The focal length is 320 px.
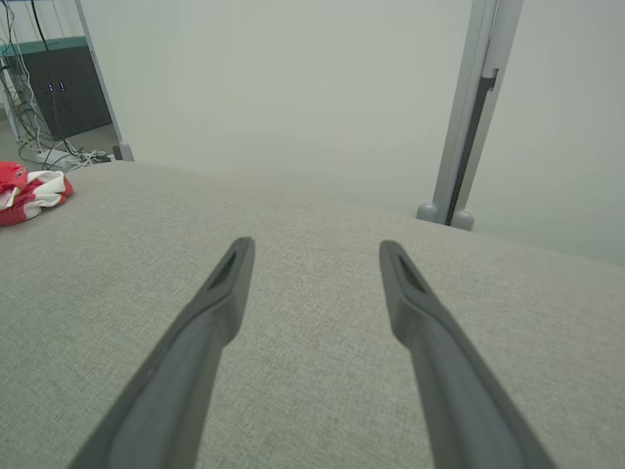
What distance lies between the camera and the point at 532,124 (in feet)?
1.643

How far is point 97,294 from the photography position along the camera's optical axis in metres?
0.273

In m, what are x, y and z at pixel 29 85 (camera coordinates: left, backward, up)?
(1.444, -1.589, 0.762)

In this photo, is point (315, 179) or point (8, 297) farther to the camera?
point (315, 179)

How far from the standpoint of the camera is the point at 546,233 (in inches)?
22.64

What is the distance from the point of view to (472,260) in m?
0.311

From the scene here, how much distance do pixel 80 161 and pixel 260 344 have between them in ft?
5.694

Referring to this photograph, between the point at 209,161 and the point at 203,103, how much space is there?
0.159 metres

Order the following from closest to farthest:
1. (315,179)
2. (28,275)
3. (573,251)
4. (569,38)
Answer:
(28,275), (569,38), (573,251), (315,179)

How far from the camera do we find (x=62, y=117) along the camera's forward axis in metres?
1.859

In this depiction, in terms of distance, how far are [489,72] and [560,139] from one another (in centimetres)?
15.8

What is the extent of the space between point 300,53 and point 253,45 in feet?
0.378

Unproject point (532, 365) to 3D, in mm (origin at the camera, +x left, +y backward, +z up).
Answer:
(-149, -208, -88)

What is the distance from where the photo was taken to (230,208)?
0.406 m

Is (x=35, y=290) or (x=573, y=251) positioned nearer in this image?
(x=35, y=290)

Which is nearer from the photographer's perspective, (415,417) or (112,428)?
(112,428)

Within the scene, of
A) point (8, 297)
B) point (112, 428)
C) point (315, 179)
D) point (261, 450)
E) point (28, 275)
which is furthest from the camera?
point (315, 179)

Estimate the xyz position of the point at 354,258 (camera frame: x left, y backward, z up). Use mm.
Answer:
(-41, -309, -23)

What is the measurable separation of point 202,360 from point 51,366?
0.227 meters

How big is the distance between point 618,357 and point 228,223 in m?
0.364

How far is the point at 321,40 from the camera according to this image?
59.4 centimetres

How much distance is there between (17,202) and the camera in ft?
1.227

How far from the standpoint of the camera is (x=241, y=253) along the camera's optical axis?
3.85 inches
